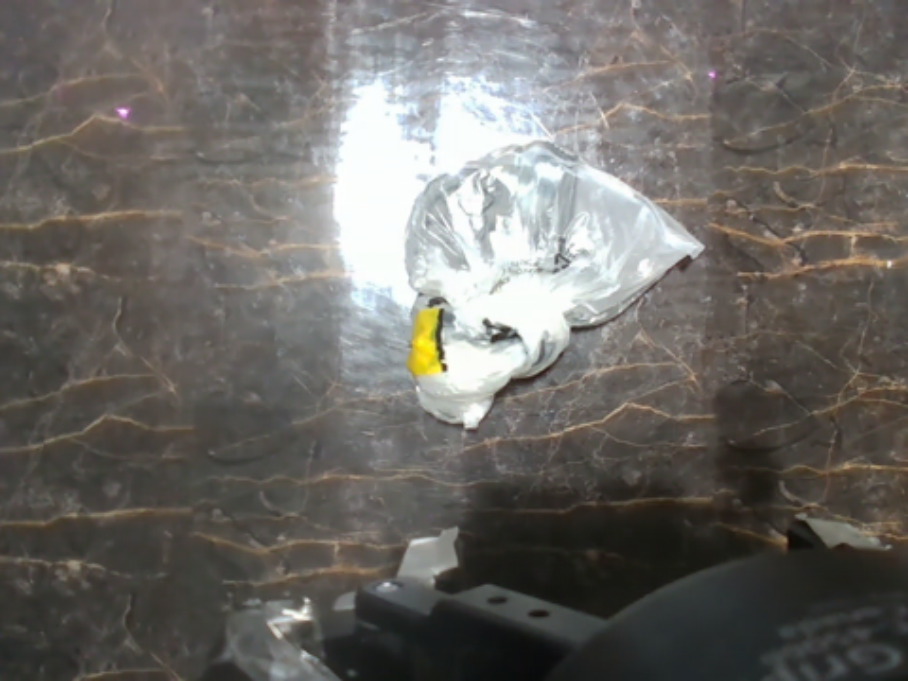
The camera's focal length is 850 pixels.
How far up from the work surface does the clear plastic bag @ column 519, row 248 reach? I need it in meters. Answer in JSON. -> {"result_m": 0.06}
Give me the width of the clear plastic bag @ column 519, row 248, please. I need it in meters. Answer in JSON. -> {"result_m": 0.12}
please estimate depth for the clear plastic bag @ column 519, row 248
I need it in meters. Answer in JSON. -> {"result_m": 0.38}
